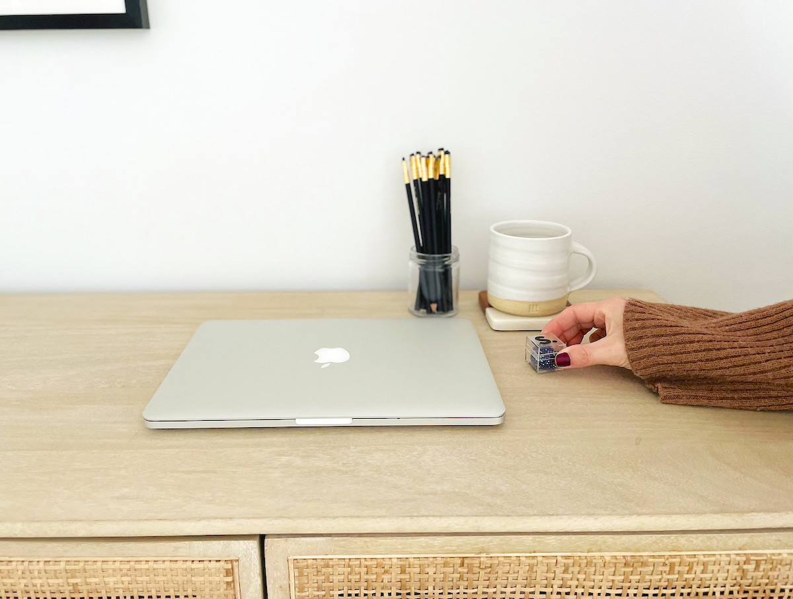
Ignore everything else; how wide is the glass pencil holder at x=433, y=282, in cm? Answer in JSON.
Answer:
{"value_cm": 5.9}
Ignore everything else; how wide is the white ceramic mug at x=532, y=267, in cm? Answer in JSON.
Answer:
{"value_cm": 11.9}
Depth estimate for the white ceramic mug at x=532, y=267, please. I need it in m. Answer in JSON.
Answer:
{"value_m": 0.951}
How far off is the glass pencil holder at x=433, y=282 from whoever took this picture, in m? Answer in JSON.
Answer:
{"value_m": 0.981}
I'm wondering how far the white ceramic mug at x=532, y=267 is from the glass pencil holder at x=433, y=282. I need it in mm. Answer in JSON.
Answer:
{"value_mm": 114}
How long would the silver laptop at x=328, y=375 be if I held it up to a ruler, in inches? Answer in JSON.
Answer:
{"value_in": 12.3}
